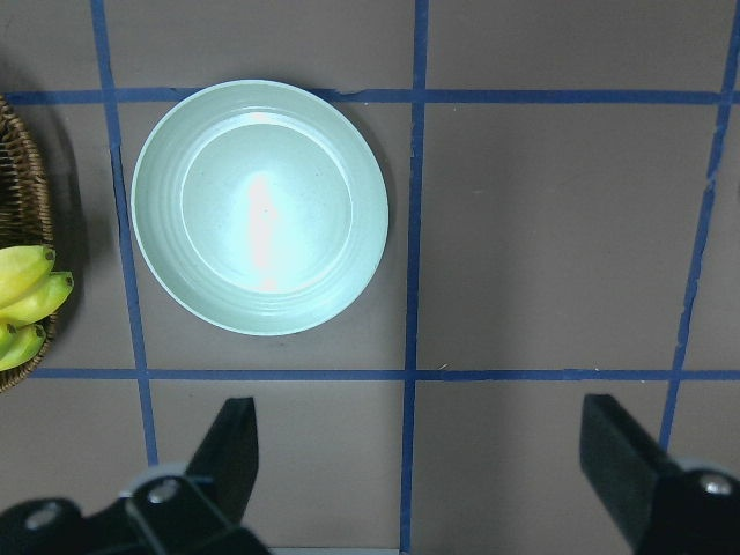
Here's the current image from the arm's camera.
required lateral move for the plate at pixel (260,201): left
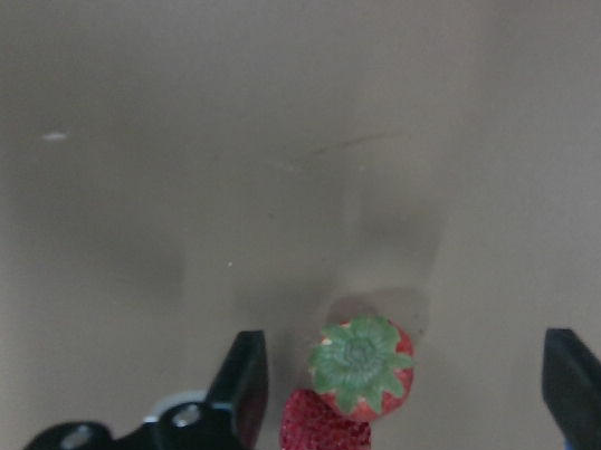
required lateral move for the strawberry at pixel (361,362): left
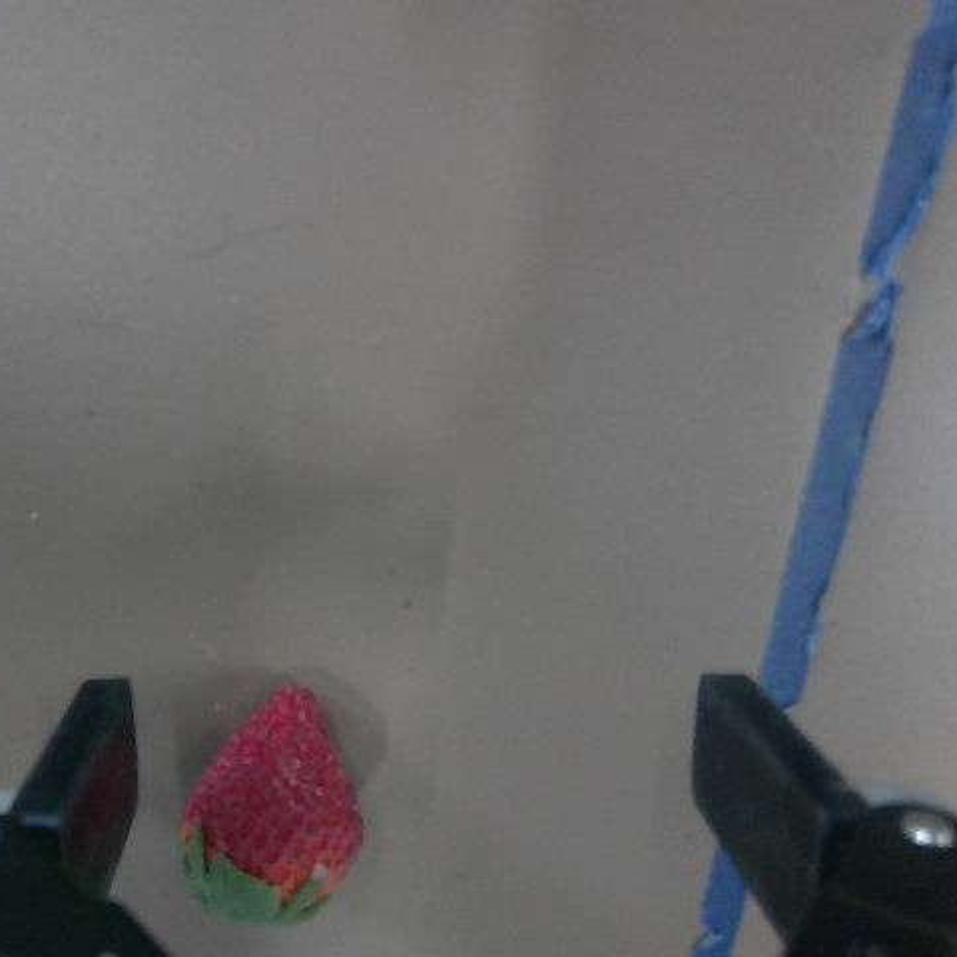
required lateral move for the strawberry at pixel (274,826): left
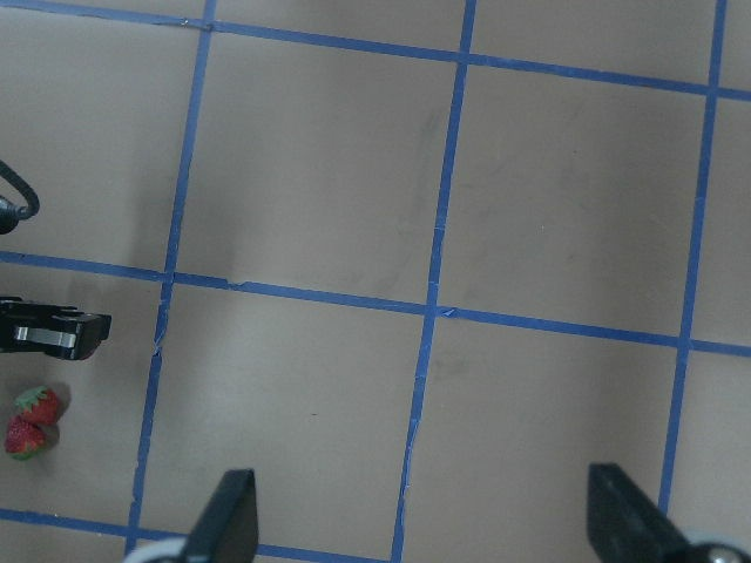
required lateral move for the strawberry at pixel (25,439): left
